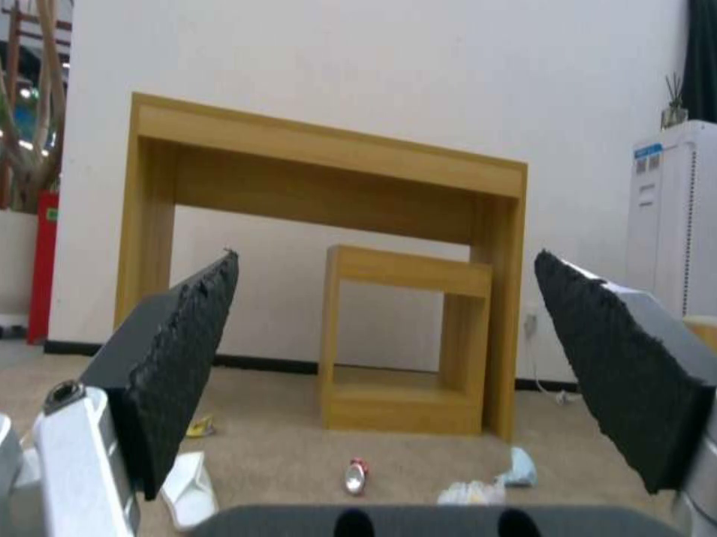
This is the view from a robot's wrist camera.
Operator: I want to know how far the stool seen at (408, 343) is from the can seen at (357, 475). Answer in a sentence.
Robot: Between the stool seen at (408, 343) and the can seen at (357, 475), the distance is 1.04 m.
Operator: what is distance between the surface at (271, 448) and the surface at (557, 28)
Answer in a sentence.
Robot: The straight-line distance between the surface at (271, 448) and the surface at (557, 28) is 2.23 m.
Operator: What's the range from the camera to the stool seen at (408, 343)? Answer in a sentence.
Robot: In this image, the depth of the stool seen at (408, 343) is roughly 1.89 m.
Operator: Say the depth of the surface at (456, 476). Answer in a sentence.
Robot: From the viewpoint of this photo, the surface at (456, 476) is 1.02 m away.
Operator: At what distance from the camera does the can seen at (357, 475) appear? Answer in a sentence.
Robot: In camera coordinates, the can seen at (357, 475) has a depth of 0.88 m.
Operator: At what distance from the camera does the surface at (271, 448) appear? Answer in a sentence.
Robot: The surface at (271, 448) lies at roughly 1.05 m from the camera.
